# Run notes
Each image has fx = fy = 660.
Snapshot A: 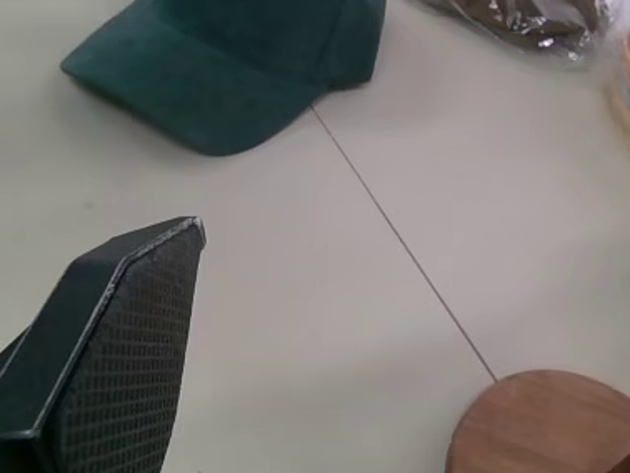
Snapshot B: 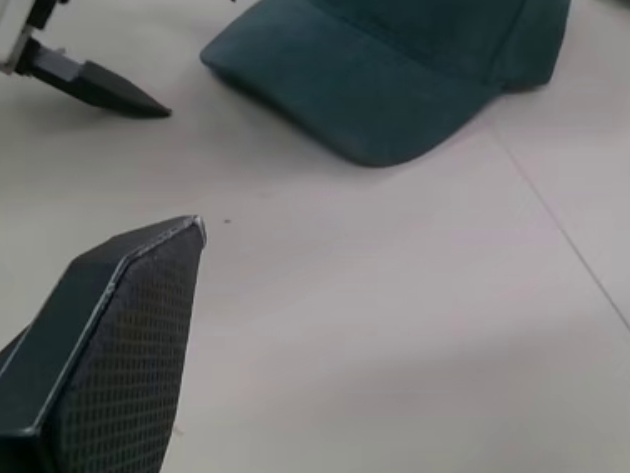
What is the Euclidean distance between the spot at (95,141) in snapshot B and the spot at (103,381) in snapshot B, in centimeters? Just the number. 30.4
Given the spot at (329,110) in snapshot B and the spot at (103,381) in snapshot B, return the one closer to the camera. spot at (103,381) in snapshot B
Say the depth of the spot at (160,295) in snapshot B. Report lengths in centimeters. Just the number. 8.5
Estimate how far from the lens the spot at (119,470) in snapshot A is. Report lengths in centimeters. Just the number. 7.2
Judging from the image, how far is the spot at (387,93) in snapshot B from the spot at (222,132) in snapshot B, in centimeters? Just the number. 9.9
